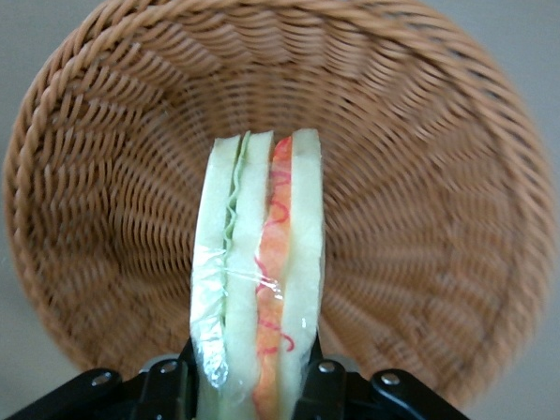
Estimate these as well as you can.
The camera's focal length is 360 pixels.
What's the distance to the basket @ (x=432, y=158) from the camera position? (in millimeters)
about 205 millimeters
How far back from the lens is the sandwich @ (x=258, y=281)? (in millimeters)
about 134 millimeters
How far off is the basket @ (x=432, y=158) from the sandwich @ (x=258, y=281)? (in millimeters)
about 130 millimeters
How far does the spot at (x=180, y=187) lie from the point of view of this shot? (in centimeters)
about 22.9 centimeters
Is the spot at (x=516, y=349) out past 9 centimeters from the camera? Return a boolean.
true
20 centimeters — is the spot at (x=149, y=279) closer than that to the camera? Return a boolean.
false
